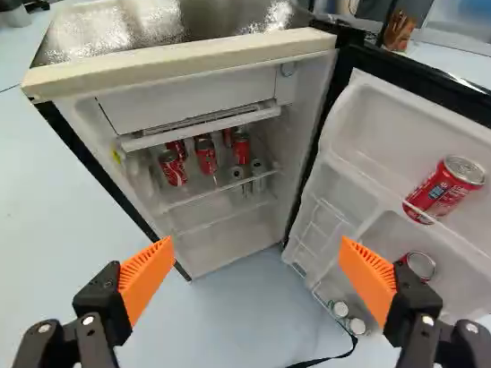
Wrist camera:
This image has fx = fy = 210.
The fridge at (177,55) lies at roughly 0.283 m from the camera.
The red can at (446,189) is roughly 0.050 m across.
